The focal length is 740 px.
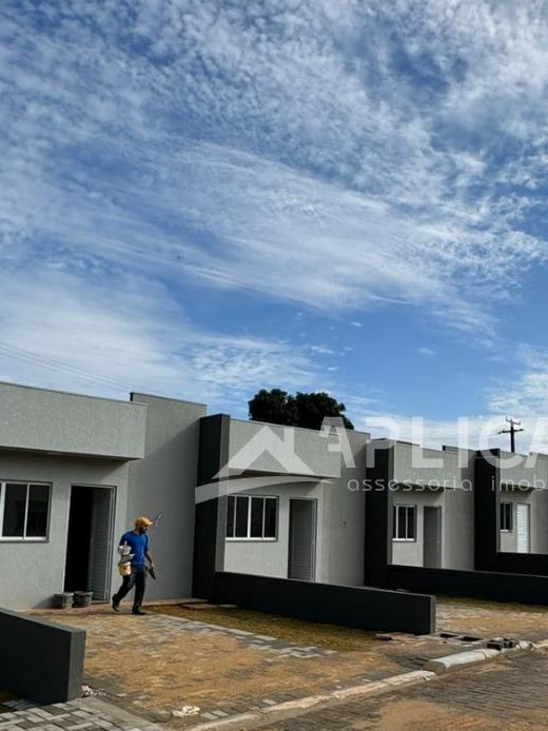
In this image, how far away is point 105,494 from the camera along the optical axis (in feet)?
51.4

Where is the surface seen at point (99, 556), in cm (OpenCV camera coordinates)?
(-343, 401, 1551)

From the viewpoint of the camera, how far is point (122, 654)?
33.1 ft

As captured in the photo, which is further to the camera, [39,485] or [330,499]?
[330,499]

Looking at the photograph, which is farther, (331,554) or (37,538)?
(331,554)

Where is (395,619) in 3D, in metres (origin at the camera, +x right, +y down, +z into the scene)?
(2.02, 4.30, 11.82)

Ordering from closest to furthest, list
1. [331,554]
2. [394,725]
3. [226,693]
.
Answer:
[394,725] < [226,693] < [331,554]

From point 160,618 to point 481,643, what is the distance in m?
5.82

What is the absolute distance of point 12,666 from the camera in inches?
329

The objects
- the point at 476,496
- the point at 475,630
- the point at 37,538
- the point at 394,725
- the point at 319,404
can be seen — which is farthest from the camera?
the point at 319,404

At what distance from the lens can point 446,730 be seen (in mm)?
6398

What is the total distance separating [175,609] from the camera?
14659mm

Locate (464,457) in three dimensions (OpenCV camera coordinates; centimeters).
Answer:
(585, 294, 2202)

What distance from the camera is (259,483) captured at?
56.9 feet

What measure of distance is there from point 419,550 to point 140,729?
15.7 meters

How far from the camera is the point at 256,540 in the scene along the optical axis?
17248mm

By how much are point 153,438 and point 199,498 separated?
1642 mm

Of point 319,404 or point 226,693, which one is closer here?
point 226,693

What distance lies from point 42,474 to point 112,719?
8441mm

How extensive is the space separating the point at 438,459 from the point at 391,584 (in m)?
4.32

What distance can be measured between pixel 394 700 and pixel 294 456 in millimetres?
10212

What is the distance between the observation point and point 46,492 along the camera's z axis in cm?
1474

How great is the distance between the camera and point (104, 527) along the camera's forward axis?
15476mm
